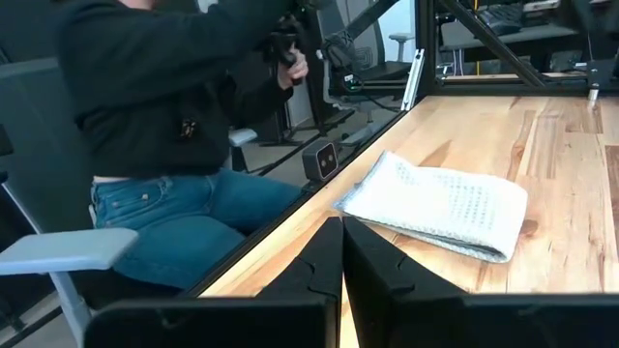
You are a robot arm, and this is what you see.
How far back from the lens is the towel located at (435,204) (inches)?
13.3 inches
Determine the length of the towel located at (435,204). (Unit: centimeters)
16.8 centimeters
